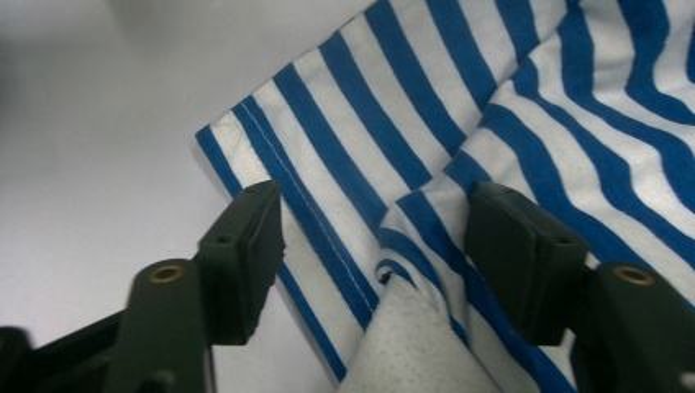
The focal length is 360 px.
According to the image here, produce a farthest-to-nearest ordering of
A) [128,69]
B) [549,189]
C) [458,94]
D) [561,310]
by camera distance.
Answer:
1. [128,69]
2. [458,94]
3. [549,189]
4. [561,310]

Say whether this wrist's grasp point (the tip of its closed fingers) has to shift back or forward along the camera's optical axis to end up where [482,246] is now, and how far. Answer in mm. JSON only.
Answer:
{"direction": "back", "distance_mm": 32}

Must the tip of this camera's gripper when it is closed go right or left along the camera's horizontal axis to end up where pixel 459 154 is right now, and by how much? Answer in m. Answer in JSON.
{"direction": "right", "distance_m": 0.021}

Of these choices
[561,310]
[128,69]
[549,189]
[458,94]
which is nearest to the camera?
[561,310]

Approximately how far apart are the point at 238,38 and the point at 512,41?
0.339 ft

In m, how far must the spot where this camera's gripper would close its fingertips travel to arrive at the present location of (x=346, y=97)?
0.044

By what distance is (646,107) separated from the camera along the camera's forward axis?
0.113 metres

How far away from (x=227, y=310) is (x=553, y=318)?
6.1 cm

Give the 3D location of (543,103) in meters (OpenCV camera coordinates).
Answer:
(0.061, -0.029, 0.110)

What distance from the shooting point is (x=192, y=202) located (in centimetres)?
11.8

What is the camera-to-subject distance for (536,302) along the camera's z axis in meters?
0.065

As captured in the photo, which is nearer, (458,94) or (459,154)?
(459,154)

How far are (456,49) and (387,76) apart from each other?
0.025m

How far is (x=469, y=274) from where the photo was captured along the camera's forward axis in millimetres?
85

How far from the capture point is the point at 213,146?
0.397 feet

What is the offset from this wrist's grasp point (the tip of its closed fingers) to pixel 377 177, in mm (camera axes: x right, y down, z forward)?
(1, -13, 4)

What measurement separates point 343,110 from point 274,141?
0.026 metres

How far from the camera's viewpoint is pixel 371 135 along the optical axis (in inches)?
4.75

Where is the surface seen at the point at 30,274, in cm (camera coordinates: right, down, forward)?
(-10.2, 2.5, 11.4)

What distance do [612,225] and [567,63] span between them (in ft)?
0.188

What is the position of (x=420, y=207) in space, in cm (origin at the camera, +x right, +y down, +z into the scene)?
(1.8, 0.3, 8.7)

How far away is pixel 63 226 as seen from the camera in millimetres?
119

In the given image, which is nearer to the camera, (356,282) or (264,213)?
(264,213)

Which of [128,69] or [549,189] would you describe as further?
[128,69]

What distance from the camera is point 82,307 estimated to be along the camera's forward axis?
10.9 centimetres

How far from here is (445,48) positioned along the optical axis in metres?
0.122
